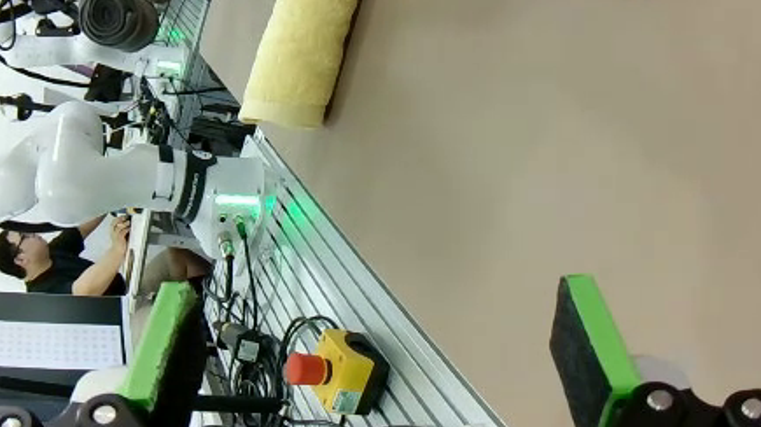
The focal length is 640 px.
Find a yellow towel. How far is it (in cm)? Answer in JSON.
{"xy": [305, 14], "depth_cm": 55.9}
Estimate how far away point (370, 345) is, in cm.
72.3
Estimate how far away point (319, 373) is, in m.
0.668
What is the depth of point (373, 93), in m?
0.532
